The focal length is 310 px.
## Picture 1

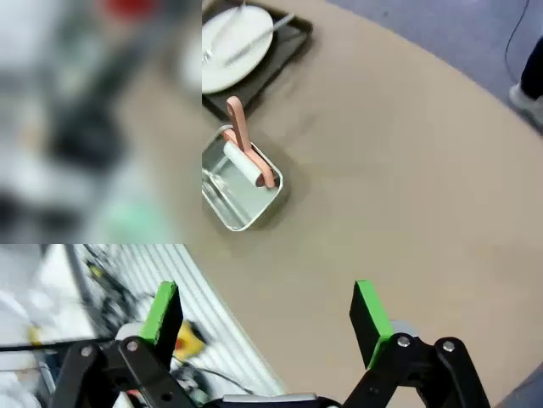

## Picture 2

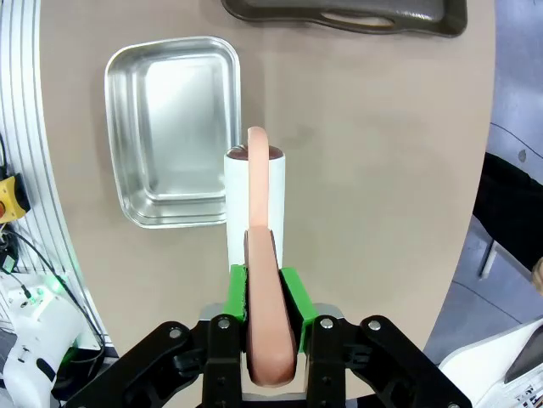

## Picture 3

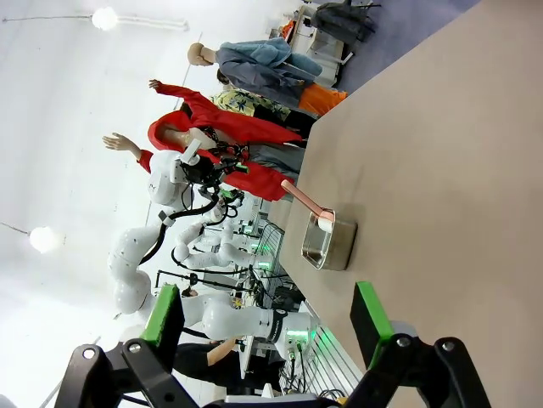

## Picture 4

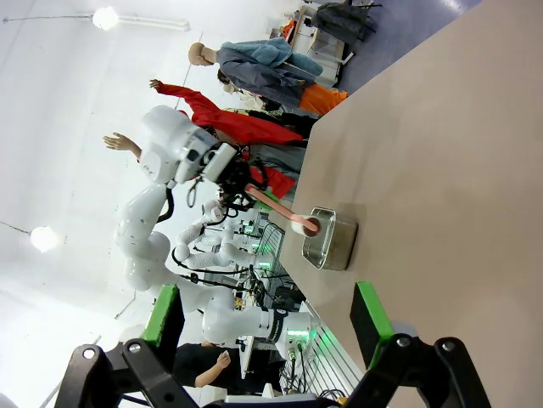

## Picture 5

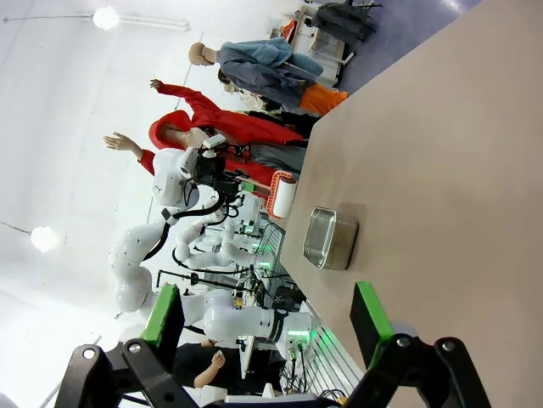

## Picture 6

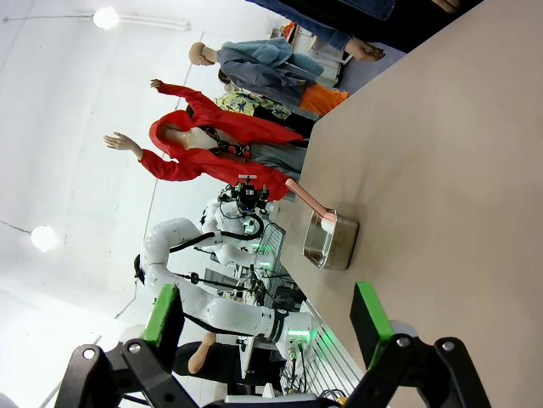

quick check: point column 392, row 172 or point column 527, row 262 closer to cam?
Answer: Point column 527, row 262.
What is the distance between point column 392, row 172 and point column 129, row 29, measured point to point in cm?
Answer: 546.9 centimetres.
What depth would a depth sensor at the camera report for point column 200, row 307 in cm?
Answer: 100.5 centimetres.
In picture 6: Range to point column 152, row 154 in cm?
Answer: 159.1 centimetres.
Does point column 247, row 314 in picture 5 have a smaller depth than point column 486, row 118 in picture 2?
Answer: No.
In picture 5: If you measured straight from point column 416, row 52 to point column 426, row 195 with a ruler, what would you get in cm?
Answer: 31.0 centimetres.
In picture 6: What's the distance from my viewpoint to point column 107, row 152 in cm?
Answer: 434.7 centimetres.
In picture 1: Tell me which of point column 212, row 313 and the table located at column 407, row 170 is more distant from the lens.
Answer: Point column 212, row 313.
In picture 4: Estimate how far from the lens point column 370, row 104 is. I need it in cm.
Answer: 69.7 centimetres.
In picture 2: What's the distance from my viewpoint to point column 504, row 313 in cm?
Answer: 166.2 centimetres.
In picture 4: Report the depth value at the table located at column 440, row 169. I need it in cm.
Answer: 39.4 centimetres.
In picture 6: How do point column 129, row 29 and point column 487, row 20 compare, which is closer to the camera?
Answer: Point column 487, row 20.
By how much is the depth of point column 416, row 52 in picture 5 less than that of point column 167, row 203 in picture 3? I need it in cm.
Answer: 43.1 centimetres.
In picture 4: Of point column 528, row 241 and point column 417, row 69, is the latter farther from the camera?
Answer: Yes.
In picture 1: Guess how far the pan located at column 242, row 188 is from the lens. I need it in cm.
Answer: 58.3 centimetres.
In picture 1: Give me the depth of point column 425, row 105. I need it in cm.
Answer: 45.9 centimetres.
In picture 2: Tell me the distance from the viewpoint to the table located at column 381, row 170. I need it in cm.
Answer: 37.4 centimetres.
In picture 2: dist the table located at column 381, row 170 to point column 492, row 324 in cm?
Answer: 215.5 centimetres.
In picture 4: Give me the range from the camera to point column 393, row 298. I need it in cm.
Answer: 43.1 centimetres.
